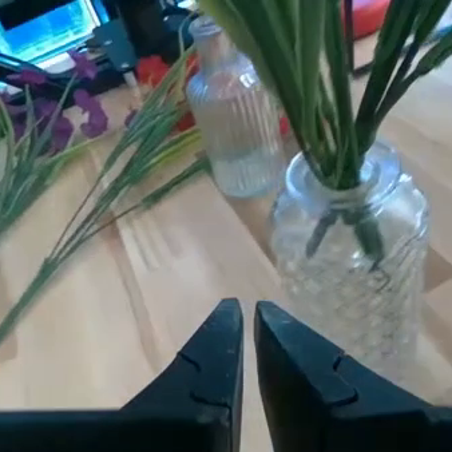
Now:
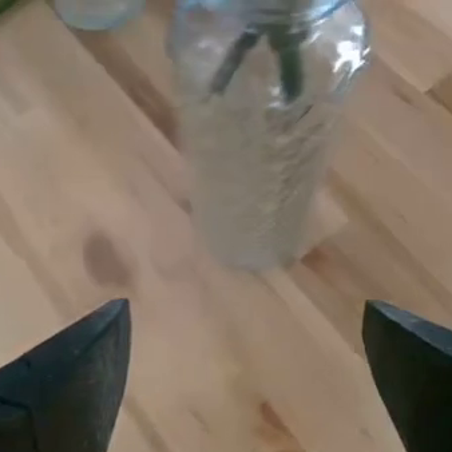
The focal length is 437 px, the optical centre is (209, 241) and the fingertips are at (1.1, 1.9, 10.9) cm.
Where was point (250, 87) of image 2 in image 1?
[333, 253]
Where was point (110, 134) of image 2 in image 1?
[241, 278]
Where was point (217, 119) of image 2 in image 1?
[313, 276]
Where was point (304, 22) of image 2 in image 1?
[367, 204]
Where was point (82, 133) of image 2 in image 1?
[220, 274]
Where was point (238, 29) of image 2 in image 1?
[318, 216]
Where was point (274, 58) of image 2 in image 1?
[350, 231]
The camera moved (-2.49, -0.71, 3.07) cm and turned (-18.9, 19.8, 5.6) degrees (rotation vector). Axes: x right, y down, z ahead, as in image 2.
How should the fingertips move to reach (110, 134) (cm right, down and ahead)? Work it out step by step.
In image 1: (241, 278)
Lens distortion: small
With the camera's turn undone = (241, 278) rotated by (18.9, -19.8, -5.6) degrees = (81, 133)
Parallax in x = 81 - 110 = -29 px
Pixels from centre = 81 - 209 = -128 px
Depth = (focal length * move right - pixels from centre * move ahead) / parallax = (437 * (-2.49) - (-128) * 3.07) / (-29) = (-1088.13 - (-392.96)) / (-29) = -695.17 / (-29) = 24.0 cm
Right of the camera = (x - centre x) * depth / focal length = (110 - 209) * 24.0 / 437 = -5.4 cm
Down from the camera = (y - centre y) * depth / focal length = (134 - 241) * 24.0 / 437 = -5.9 cm
Offset = (right, down, depth) - fingertips = (-5.4, -5.9, 24.0) - (1.1, 1.9, 10.9) = (-6.5, -7.8, 13.1) cm
Would the fingertips close on that exact spot? no
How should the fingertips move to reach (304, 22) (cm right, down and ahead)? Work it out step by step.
In image 1: (367, 204)
Lens distortion: small
With the camera's turn undone = (367, 204) rotated by (18.9, -19.8, -5.6) degrees = (203, 46)
Parallax in x = 203 - 304 = -101 px
Pixels from centre = 203 - 209 = -6 px
Depth = (focal length * move right - pixels from centre * move ahead) / parallax = (437 * (-2.49) - (-6) * 3.07) / (-101) = (-1088.13 - (-18.42)) / (-101) = -1069.71 / (-101) = 10.6 cm
Right of the camera = (x - centre x) * depth / focal length = (304 - 209) * 10.6 / 437 = 2.3 cm
Down from the camera = (y - centre y) * depth / focal length = (22 - 241) * 10.6 / 437 = -5.3 cm
Offset = (right, down, depth) - fingertips = (2.3, -5.3, 10.6) - (1.1, 1.9, 10.9) = (1.2, -7.2, -0.3) cm
Would the fingertips close on that exact spot? no
